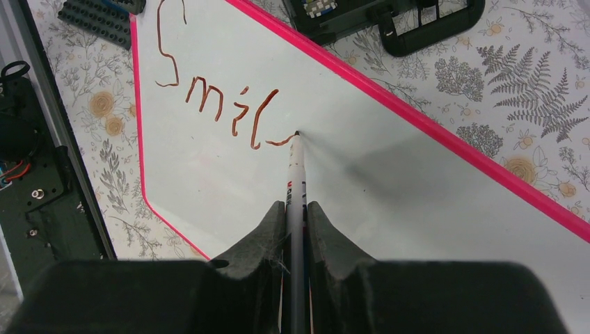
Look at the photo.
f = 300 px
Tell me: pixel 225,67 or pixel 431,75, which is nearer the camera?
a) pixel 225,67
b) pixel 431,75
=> a)
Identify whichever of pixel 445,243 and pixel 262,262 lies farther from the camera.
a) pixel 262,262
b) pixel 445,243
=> b)
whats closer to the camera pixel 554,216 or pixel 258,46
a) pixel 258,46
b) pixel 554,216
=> b)
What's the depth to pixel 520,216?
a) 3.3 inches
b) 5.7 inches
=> b)
